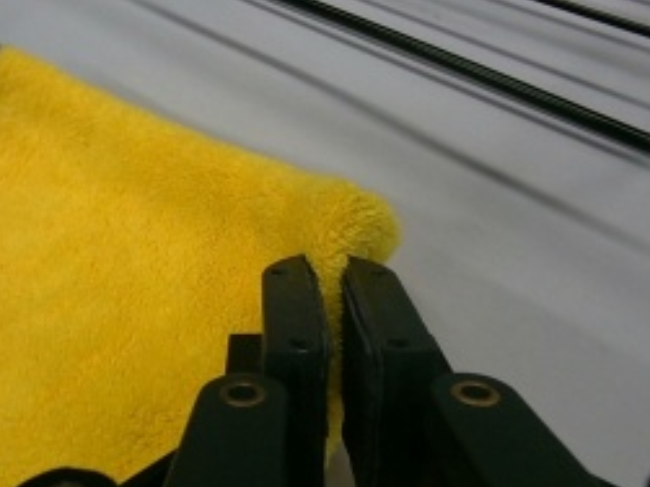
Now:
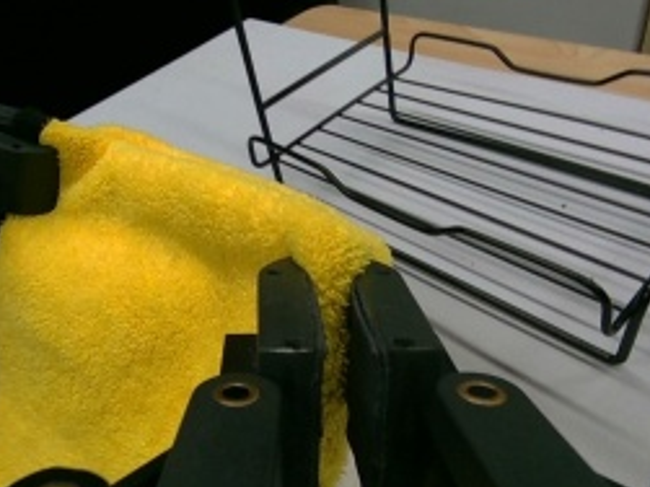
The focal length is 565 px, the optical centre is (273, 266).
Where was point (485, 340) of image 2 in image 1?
[459, 132]
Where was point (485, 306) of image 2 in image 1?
[459, 80]
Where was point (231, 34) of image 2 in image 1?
out of view
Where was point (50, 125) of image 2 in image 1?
moved
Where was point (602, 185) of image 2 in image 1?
out of view
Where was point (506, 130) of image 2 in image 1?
out of view
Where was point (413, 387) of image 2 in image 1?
on the gripper
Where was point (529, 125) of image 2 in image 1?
out of view
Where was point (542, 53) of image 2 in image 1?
out of view
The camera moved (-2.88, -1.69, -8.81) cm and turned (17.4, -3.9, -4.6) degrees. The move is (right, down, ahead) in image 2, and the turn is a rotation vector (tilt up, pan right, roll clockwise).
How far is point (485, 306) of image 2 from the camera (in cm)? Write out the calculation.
In image 1: (459, 80)
Lens distortion: small
Corrected for the turn = (459, 80) rotated by (-17.4, 3.9, 4.6) degrees = (500, 272)
Parallax in y = 272 - 306 = -34 px
Pixels from centre = 272 - 266 = 6 px
Depth = (focal length × move down - pixels from centre × move ahead) / parallax = (565 × (-1.69) - 6 × (-8.81)) / (-34) = (-954.85 - (-52.86)) / (-34) = -901.99 / (-34) = 26.5 cm
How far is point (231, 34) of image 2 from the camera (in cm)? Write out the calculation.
In image 1: out of view, so can't triangulate
Depth by eye ≈ 56.9 cm
